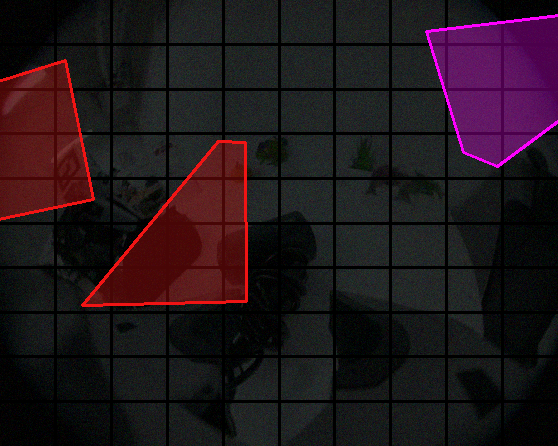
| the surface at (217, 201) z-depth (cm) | 45.3 |
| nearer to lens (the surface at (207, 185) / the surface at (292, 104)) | surface at (292, 104) |
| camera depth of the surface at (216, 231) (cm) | 30.3 |
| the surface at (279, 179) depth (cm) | 46.8 |
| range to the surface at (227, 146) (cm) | 61.7 |
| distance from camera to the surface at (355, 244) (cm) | 20.0 |
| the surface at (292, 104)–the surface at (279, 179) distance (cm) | 26.0 |
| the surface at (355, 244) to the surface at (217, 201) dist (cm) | 45.1 |
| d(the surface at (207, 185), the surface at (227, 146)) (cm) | 60.3 |
